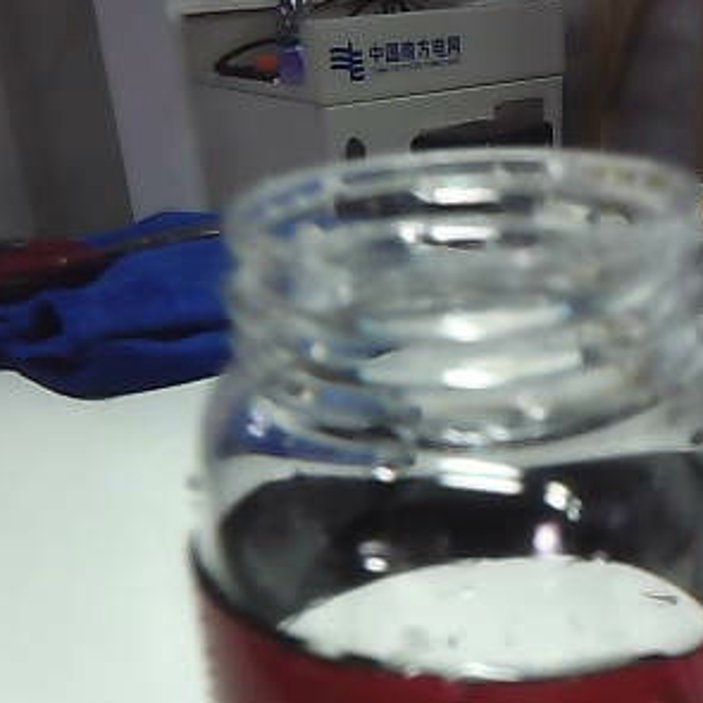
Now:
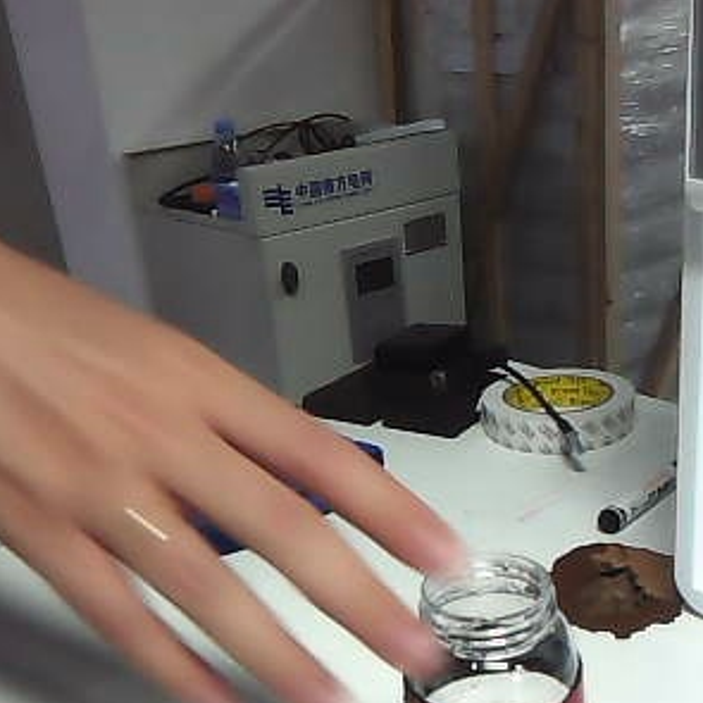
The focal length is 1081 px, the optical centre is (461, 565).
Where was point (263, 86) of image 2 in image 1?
out of view
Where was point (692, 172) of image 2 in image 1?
out of view
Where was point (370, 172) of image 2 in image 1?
[459, 38]
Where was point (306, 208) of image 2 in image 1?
[380, 75]
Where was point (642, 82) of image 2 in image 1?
out of view
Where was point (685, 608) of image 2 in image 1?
out of view
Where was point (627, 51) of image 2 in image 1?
out of view
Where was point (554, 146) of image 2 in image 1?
[675, 29]
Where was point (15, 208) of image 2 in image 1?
[89, 102]
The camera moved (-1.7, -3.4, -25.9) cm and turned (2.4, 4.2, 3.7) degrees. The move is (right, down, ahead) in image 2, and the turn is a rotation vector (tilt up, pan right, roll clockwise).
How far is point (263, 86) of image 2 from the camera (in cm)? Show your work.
Match in image 1: out of view, so can't triangulate
Depth ≈ 226.0 cm
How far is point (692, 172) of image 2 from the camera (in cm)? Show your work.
Match in image 1: out of view, so can't triangulate
Depth ≈ 45.6 cm
